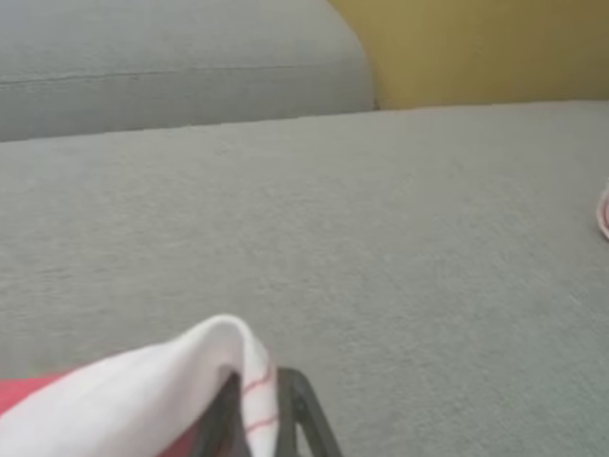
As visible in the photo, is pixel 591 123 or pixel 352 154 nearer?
pixel 352 154

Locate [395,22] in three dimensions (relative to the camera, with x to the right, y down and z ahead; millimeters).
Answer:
(90, -202, 641)

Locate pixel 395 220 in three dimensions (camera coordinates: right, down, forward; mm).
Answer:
(47, -3, 319)

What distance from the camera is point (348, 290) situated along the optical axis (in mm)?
267

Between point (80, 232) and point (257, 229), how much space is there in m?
0.082

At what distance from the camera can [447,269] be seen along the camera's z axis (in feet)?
0.969

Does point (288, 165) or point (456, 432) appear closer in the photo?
point (456, 432)

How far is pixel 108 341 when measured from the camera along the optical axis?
0.216 meters

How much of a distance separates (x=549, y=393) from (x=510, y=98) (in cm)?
44.0

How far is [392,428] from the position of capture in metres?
0.215

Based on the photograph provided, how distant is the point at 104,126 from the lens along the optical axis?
1.524ft

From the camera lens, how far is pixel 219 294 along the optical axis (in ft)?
0.809

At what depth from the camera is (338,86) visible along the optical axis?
1.914ft

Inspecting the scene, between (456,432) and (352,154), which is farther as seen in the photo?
(352,154)

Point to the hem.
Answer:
(224,359)

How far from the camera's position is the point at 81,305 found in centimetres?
22.7

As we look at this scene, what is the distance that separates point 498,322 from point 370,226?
79 millimetres

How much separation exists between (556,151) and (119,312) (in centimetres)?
33.4
